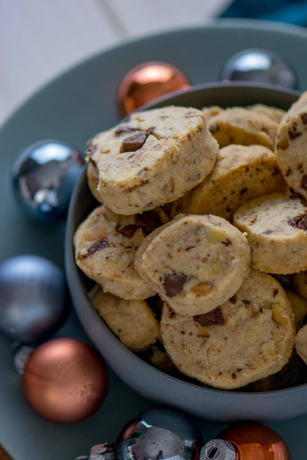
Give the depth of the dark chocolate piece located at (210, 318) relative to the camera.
The dark chocolate piece located at (210, 318) sits 0.25 metres from the camera.
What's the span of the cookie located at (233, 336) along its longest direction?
The physical length of the cookie located at (233, 336) comes to roughly 0.04 metres.
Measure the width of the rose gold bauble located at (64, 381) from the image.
Edge to edge, the rose gold bauble located at (64, 381) spans 0.03 metres.
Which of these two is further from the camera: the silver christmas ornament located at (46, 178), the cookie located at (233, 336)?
When the silver christmas ornament located at (46, 178) and the cookie located at (233, 336) are compared by camera distance, the farther is the silver christmas ornament.
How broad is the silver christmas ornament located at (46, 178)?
The estimated width of the silver christmas ornament located at (46, 178) is 0.03 metres.
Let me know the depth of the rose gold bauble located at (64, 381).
Along the camera's viewing axis, the rose gold bauble located at (64, 381) is 0.28 metres out.
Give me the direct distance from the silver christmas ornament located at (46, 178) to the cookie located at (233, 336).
Measured in 3D, the distance from the silver christmas ornament located at (46, 178) to the cookie located at (233, 336) is 0.11 metres.
